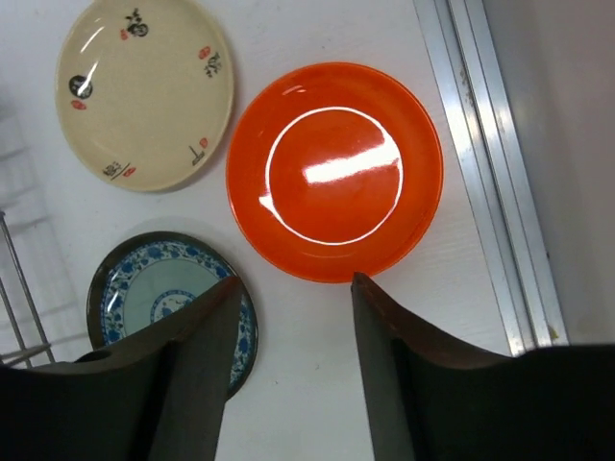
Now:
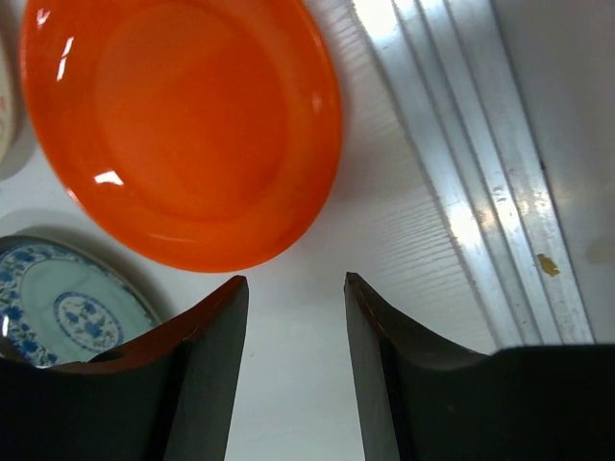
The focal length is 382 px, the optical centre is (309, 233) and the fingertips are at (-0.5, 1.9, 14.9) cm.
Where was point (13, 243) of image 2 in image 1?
[156, 240]
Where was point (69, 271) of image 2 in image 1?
[187, 271]
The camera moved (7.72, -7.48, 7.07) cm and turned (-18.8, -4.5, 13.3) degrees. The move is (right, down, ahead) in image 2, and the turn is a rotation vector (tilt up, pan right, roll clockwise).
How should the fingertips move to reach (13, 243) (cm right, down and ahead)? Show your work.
In image 1: (156, 240)
Lens distortion: small
Corrected for the turn = (156, 240) rotated by (18.8, 4.5, -13.3) degrees = (176, 146)
Disparity in x = 176 − 13 = 163 px
Pixels from centre = 176 − 309 = -133 px
Depth = (focal length × move right − pixels from centre × move ahead) / disparity = (382 × 7.72 − (-133) × 7.07) / 163 = (2949.04 − (-940.31)) / 163 = 3889.35 / 163 = 23.9 cm
Right of the camera ≈ -18.8 cm
Down from the camera ≈ 0.6 cm
Offset = (right, down, depth) − fingertips = (-18.8, 0.6, 23.9) − (-0.5, 1.9, 14.9) = (-18.3, -1.3, 9.0) cm
If I closed now, would that point be between the fingertips? no
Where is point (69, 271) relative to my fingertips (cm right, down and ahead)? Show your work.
In image 1: (187, 271)
Lens distortion: small
Corrected for the turn = (187, 271) rotated by (18.8, 4.5, -13.3) degrees = (216, 169)
Disparity in x = 216 − 69 = 147 px
Pixels from centre = 216 − 309 = -93 px
Depth = (focal length × move right − pixels from centre × move ahead) / disparity = (382 × 7.72 − (-93) × 7.07) / 147 = (2949.04 − (-657.51)) / 147 = 3606.55 / 147 = 24.5 cm
Right of the camera ≈ -15.6 cm
Down from the camera ≈ 2.5 cm
Offset = (right, down, depth) − fingertips = (-15.6, 2.5, 24.5) − (-0.5, 1.9, 14.9) = (-15.1, 0.6, 9.6) cm
If I closed now, would that point be between the fingertips? no
